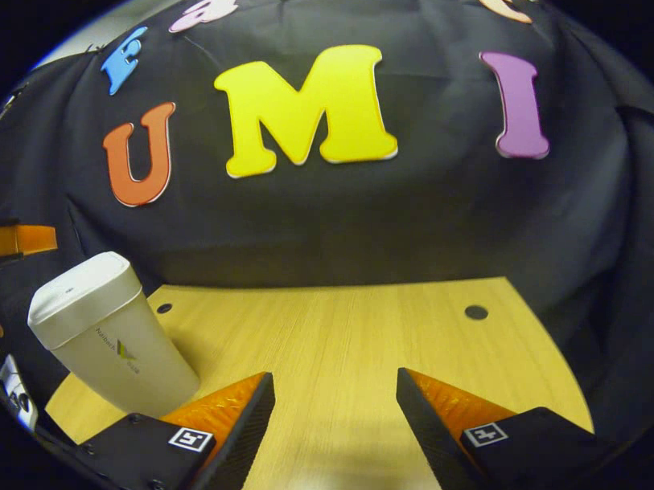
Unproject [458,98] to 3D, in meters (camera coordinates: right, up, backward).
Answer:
(0.256, 0.341, -0.390)

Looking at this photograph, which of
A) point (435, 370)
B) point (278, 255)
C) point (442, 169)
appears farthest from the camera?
point (278, 255)

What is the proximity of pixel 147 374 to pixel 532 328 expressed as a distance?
2.369 ft

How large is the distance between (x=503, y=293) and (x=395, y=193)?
39.1 centimetres

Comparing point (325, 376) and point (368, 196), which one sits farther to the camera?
point (368, 196)

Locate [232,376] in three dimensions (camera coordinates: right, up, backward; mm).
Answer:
(-186, -283, -415)

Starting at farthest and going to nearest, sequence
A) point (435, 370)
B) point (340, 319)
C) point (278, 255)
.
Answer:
point (278, 255)
point (340, 319)
point (435, 370)

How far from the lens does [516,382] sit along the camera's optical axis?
0.29 metres

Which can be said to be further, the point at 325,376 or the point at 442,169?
the point at 442,169

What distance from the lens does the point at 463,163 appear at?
44.5cm

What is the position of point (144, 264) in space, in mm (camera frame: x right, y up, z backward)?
(-600, -61, -694)

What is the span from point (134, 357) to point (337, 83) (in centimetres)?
63.4

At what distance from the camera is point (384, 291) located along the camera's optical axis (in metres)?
0.62

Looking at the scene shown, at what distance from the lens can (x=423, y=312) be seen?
52.2 centimetres

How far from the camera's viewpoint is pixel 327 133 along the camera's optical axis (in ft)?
1.53

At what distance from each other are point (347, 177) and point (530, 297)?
64.6cm

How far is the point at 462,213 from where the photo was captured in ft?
1.64

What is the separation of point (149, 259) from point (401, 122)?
81.0cm

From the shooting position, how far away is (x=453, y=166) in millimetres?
453

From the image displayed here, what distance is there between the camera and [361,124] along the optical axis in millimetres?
448

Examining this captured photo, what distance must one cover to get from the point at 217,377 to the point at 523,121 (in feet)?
2.85

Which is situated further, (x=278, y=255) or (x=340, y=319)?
(x=278, y=255)

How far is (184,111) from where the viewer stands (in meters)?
0.48
